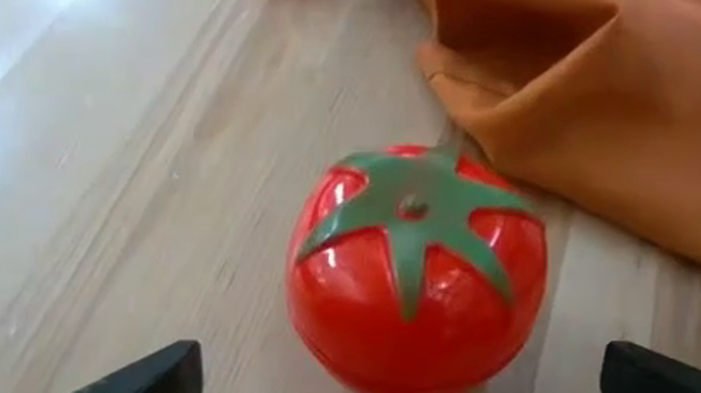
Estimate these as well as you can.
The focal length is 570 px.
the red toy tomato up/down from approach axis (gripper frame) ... Up 0.023 meters.
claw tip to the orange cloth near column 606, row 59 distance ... 0.090 meters.
